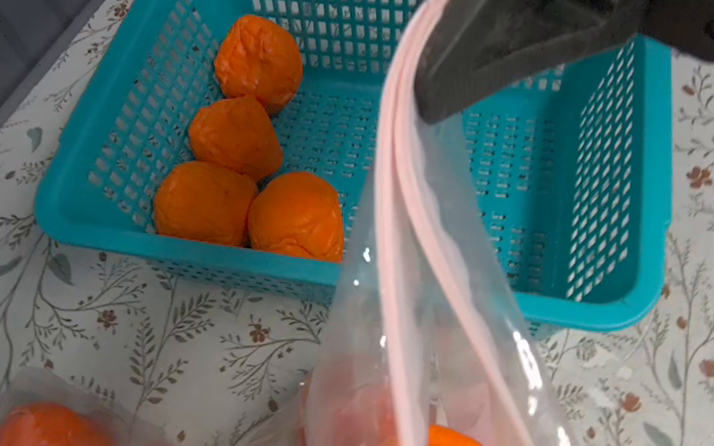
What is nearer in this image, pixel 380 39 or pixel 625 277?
pixel 625 277

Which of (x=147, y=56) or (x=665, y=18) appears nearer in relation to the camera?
(x=665, y=18)

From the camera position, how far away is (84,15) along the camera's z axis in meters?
0.634

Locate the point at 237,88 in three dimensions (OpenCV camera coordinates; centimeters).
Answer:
(-9.0, -9.4, 46.7)

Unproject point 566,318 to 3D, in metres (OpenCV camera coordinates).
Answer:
(0.102, 0.044, 0.270)

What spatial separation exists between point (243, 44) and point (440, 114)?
1.191ft

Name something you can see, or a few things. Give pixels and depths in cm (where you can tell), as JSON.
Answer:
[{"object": "teal basket", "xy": [111, 204], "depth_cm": 38.6}, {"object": "zip-top bag", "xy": [467, 328]}]

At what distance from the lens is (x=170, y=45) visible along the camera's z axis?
1.471 ft

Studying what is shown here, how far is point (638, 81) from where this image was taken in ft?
1.160

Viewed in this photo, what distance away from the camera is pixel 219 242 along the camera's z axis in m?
0.388

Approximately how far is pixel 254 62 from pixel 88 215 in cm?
16.9

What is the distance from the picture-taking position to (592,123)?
414 millimetres

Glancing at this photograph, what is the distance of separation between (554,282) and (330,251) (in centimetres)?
15.4

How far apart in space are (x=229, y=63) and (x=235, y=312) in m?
0.181

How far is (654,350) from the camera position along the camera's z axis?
360 mm

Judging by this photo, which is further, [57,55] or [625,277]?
[57,55]

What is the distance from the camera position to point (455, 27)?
4.94 inches

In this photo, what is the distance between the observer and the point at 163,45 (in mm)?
442
